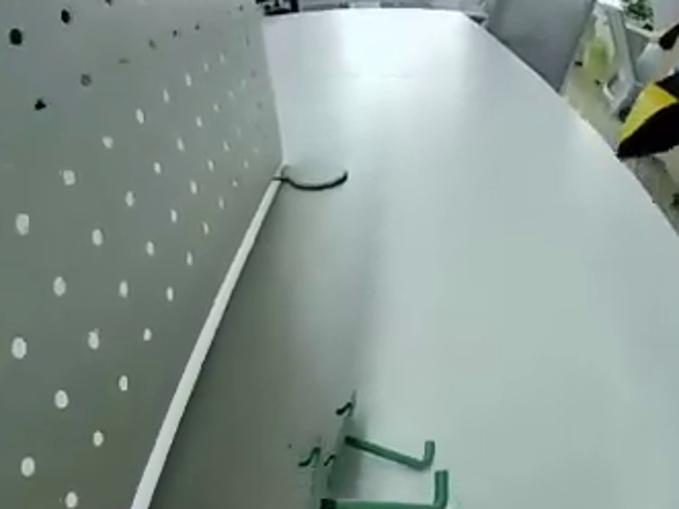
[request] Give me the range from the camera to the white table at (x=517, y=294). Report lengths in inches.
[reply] 9.7
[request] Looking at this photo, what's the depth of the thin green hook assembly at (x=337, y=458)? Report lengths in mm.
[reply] 172
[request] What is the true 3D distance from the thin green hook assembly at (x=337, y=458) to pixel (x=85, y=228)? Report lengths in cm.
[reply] 13.8
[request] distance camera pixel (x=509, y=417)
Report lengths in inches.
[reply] 7.2
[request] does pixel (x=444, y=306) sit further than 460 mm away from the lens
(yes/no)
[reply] No
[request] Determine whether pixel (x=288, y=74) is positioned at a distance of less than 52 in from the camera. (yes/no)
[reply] Yes
